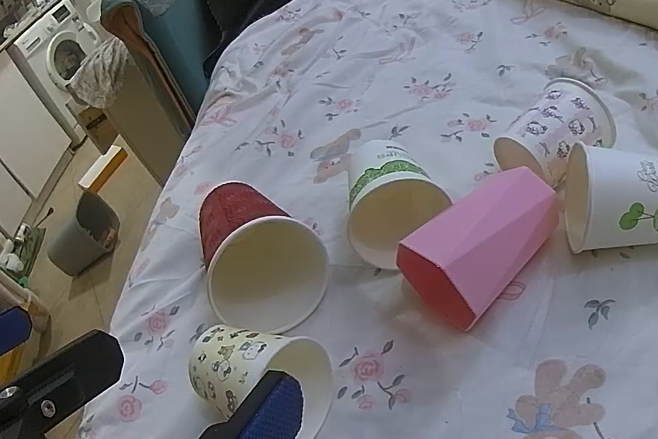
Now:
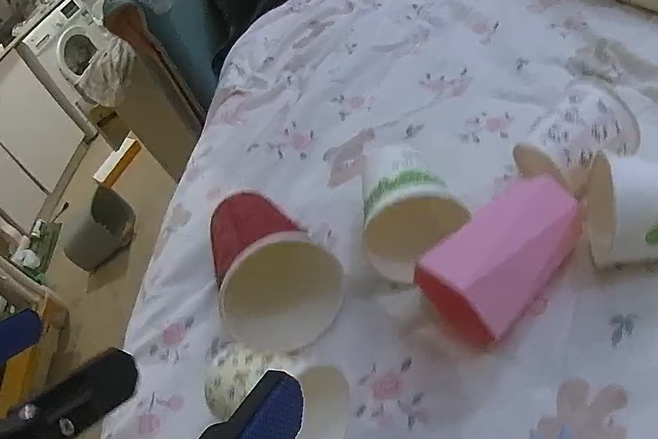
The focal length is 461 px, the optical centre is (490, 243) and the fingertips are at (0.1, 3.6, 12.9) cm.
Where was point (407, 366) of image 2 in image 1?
[388, 349]
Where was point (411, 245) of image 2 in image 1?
[394, 234]
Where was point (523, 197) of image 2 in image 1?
[503, 186]
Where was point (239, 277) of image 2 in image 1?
[226, 258]
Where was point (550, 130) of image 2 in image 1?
[529, 125]
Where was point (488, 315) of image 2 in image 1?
[467, 294]
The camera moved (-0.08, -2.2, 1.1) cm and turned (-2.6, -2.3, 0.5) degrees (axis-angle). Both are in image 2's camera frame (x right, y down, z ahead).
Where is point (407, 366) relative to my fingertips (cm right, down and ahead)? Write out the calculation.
Same point in image 1: (388, 349)
Lens distortion: small
Without the rotation = (388, 349) rotated by (2.6, 2.3, -0.5) degrees = (409, 327)
Shift in y = 327 - 366 = -39 px
Pixels from centre = 327 - 243 = 84 px
Depth = (focal length * move down - pixels from centre * move ahead) / shift = (461 * (-2.2) - 84 * 1.1) / (-39) = (-1014.2 - 92.4) / (-39) = -1106.6 / (-39) = 28.4 cm
Right of the camera ≈ -5.3 cm
Down from the camera ≈ 7.9 cm
From the fingertips = (right, down, depth) - fingertips = (-5.3, 7.9, 28.4) - (0.1, 3.6, 12.9) = (-5.4, 4.3, 15.5) cm
Is that point where the fingertips would close? no
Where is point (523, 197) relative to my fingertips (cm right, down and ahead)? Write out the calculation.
Same point in image 1: (503, 186)
Lens distortion: small
Without the rotation = (503, 186) rotated by (2.6, 2.3, -0.5) degrees = (521, 164)
Shift in y = 164 - 197 = -33 px
Pixels from centre = 164 - 243 = -79 px
Depth = (focal length * move down - pixels from centre * move ahead) / shift = (461 * (-2.2) - (-79) * 1.1) / (-33) = (-1014.2 - (-86.9)) / (-33) = -927.3 / (-33) = 28.1 cm
Right of the camera = (x - centre x) * depth / focal length = (523 - 490) * 28.1 / 461 = 2.0 cm
Down from the camera = (y - centre y) * depth / focal length = (197 - 243) * 28.1 / 461 = -2.8 cm
From the fingertips = (right, down, depth) - fingertips = (2.0, -2.8, 28.1) - (0.1, 3.6, 12.9) = (1.9, -6.4, 15.2) cm
Is that point where the fingertips would close? no
